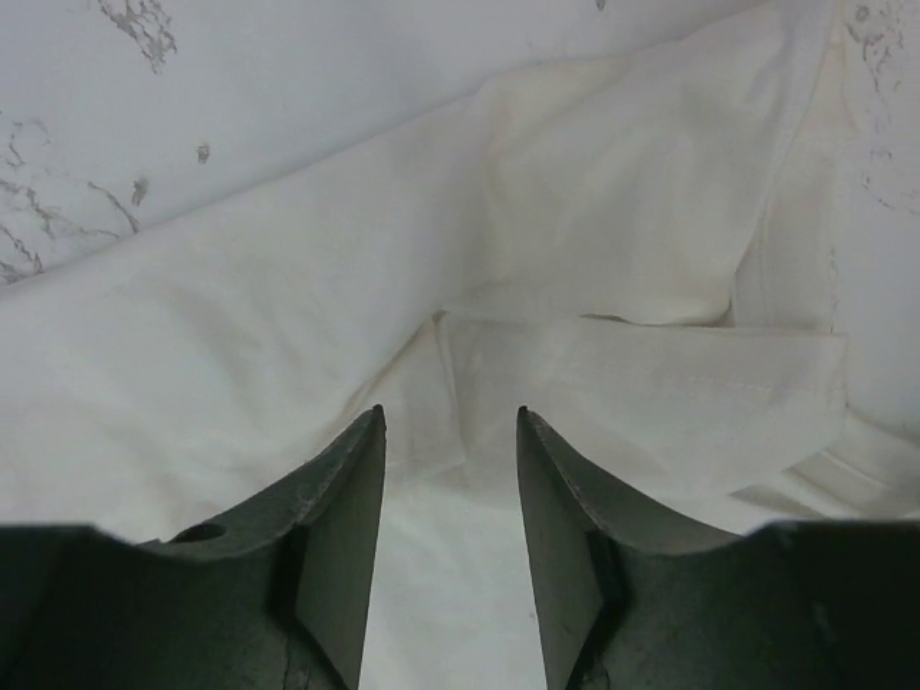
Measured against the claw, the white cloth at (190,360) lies left.
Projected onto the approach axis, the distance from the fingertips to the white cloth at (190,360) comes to 4.4 cm.
